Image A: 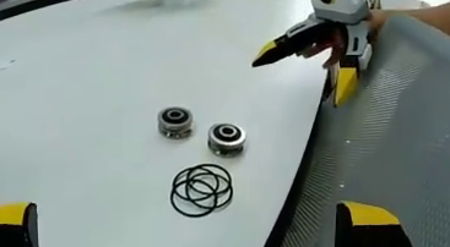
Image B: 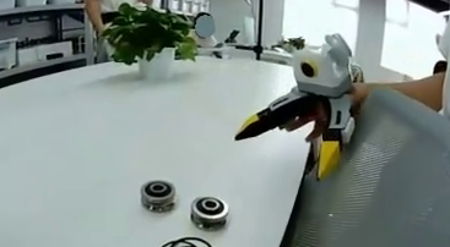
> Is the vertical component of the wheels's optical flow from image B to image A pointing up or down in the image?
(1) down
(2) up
(2)
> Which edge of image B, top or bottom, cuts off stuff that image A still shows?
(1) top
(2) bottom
(2)
